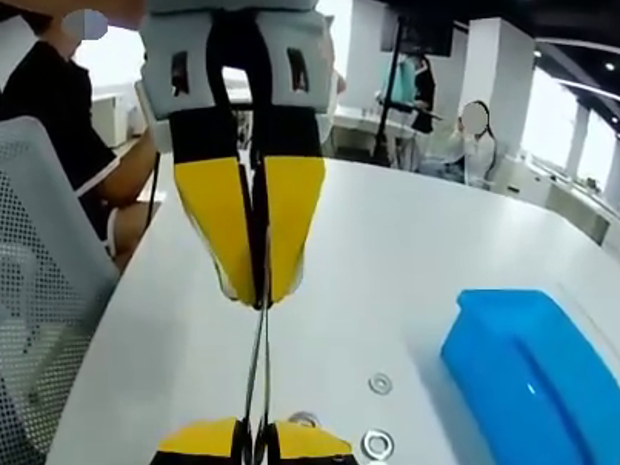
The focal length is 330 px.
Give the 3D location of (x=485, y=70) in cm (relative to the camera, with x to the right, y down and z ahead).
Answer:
(239.3, -220.2, 349.7)

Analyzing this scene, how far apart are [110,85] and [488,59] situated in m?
4.986

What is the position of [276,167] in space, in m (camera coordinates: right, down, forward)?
(-0.011, -0.021, 0.105)

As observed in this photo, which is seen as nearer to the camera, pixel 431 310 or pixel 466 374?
pixel 466 374

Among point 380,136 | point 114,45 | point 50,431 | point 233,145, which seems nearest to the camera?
point 233,145

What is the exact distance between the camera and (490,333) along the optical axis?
0.176 metres

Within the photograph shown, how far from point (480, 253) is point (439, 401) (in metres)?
0.296

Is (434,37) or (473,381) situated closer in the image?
(473,381)

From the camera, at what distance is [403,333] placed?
0.242m

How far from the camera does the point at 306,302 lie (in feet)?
0.839

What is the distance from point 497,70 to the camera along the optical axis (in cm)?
332.1

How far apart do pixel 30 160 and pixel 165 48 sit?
0.511 feet

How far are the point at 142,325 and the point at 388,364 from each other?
17.4cm

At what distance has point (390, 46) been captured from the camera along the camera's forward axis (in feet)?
5.996

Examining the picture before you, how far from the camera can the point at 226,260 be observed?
94mm

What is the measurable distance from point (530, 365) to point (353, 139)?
2524 mm

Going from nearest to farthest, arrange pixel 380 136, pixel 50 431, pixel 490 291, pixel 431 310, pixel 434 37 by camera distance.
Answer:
pixel 50 431 → pixel 490 291 → pixel 431 310 → pixel 434 37 → pixel 380 136

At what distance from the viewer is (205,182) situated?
0.315ft

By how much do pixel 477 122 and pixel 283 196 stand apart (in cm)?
259.6

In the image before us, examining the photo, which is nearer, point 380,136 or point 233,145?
point 233,145

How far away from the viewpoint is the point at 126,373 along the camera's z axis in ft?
0.516

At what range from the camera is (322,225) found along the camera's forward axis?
39.3 centimetres

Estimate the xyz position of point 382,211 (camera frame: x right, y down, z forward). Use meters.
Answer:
(0.109, -0.032, 0.481)
